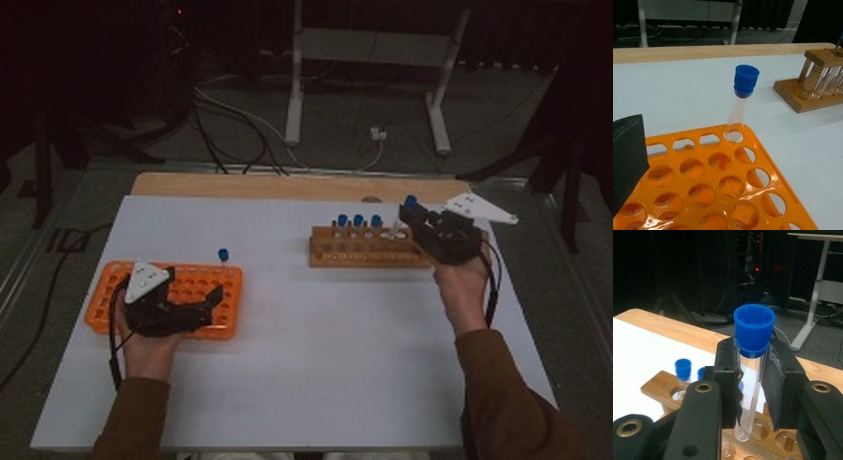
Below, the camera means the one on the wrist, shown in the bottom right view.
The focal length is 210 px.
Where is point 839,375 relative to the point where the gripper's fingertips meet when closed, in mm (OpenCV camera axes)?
(201, 51, 278)

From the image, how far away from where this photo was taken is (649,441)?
0.177ft

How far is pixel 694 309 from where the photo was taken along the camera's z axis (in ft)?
5.451

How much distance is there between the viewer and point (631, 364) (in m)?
0.404

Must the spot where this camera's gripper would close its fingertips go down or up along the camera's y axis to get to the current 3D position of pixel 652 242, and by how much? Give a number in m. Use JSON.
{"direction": "up", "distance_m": 0.686}

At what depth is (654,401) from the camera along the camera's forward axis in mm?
326

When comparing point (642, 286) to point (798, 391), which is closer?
point (798, 391)

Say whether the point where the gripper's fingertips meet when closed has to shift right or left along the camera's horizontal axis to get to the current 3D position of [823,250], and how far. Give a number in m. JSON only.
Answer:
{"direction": "right", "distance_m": 0.615}

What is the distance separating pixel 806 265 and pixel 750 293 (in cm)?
56.8

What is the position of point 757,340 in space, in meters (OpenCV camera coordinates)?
(0.010, -0.001, 0.071)

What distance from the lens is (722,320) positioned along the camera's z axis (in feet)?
5.723

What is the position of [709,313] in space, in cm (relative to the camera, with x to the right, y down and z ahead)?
(-15.0, -25.1, 168.3)

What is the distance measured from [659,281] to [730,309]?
56.9 cm

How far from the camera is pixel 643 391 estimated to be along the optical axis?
0.769ft

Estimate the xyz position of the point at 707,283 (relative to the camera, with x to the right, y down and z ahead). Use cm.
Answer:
(-15.2, -45.8, 154.4)

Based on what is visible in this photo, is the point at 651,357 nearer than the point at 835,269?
Yes

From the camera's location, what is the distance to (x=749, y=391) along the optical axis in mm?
90

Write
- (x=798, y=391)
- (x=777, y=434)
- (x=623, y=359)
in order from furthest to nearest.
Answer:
(x=623, y=359), (x=777, y=434), (x=798, y=391)

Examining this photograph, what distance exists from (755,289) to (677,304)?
0.774 metres

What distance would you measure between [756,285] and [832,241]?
69.1cm

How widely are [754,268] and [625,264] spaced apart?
1151mm

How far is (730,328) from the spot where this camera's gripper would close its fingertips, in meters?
1.622

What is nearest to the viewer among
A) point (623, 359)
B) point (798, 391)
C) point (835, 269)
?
point (798, 391)

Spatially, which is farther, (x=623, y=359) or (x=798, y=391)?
(x=623, y=359)

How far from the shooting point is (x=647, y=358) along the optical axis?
1.375 feet

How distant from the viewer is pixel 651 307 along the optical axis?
1597 mm

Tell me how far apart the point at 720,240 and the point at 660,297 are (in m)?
0.609
